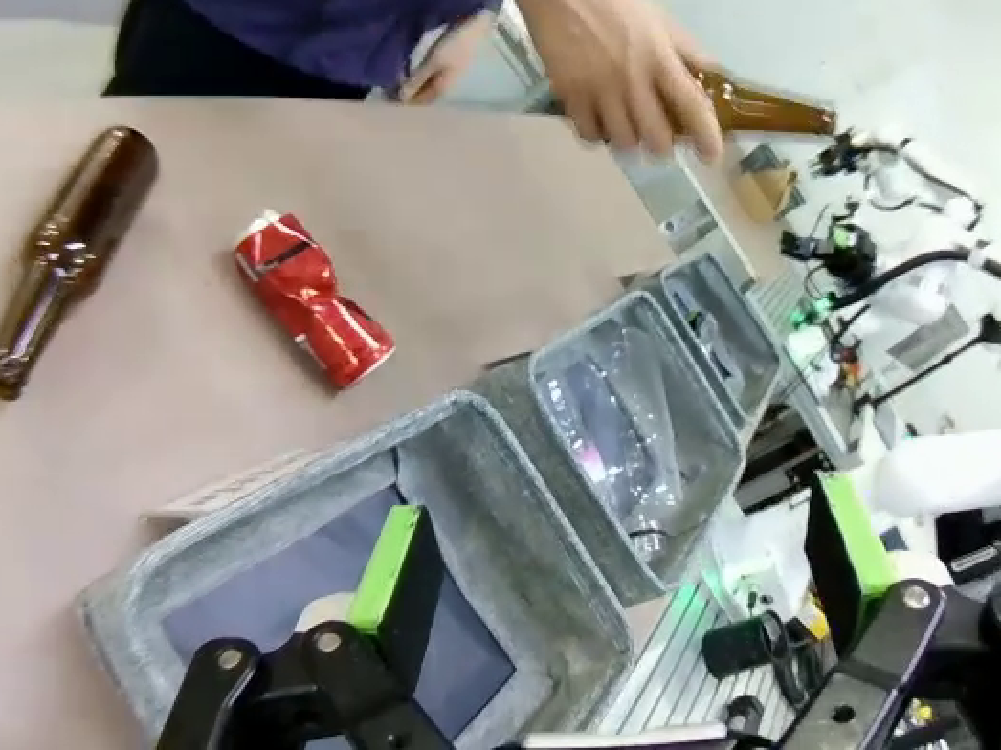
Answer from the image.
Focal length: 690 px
gripper opening for the crushed red can ... 2.0 in
true length of the crushed red can ... 5.1 in
